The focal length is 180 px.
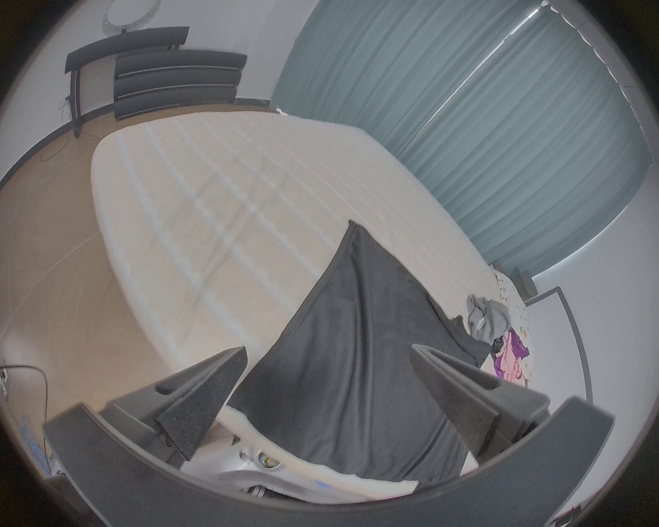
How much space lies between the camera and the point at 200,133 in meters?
0.329

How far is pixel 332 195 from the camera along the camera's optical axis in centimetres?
44.1

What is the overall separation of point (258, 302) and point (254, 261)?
0.065 m

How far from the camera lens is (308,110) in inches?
59.03

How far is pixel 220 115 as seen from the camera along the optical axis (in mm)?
407

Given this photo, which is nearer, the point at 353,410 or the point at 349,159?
the point at 353,410

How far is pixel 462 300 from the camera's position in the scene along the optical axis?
21.23 inches

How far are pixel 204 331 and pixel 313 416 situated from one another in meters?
0.174

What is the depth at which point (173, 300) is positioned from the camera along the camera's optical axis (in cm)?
18.0

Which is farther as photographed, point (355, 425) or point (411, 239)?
point (411, 239)

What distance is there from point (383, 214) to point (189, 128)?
0.608 m

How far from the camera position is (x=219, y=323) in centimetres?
19.6

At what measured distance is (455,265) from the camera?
2.131 ft

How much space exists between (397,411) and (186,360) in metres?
0.325

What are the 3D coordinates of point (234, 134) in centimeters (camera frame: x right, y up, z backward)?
(-25.9, 35.5, -38.7)

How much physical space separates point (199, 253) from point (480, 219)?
1826 mm

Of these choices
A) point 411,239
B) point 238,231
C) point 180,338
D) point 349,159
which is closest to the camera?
point 180,338

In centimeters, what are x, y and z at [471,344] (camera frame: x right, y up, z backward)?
(41.5, -23.6, -39.7)

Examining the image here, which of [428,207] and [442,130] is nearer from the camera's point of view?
[428,207]

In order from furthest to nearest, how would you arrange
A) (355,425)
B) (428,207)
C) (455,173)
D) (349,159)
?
(455,173) → (428,207) → (349,159) → (355,425)

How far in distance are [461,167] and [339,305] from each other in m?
1.565

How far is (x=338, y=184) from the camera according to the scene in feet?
1.598

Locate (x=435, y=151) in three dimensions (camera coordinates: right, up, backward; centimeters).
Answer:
(86.6, 90.2, -114.9)
